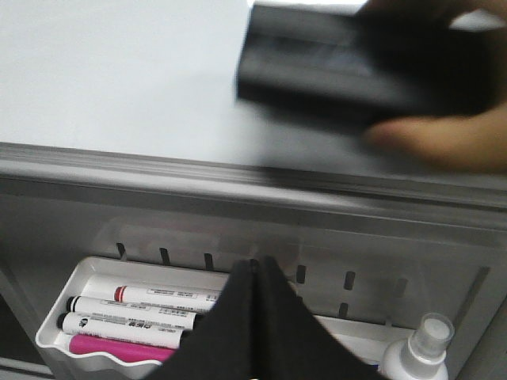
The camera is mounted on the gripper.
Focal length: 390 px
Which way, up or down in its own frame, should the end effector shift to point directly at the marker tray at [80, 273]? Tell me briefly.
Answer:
Shift down.
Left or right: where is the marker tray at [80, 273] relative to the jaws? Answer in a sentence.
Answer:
The marker tray at [80, 273] is positioned to the gripper's left.
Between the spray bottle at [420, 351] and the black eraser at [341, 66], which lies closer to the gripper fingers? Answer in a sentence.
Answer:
Of the spray bottle at [420, 351] and the black eraser at [341, 66], the one the claw is nearest to is the black eraser.
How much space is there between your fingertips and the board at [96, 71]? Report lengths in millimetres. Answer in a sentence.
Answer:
Distance from the claw tips to the board at [96, 71] is estimated at 194 mm.
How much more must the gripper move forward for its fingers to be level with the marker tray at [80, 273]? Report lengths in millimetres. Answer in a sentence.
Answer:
Along where the gripper points, the separation between its tips and the marker tray at [80, 273] is 197 mm.
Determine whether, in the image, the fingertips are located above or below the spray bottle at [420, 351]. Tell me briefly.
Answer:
In the image, the fingertips are above the spray bottle at [420, 351].
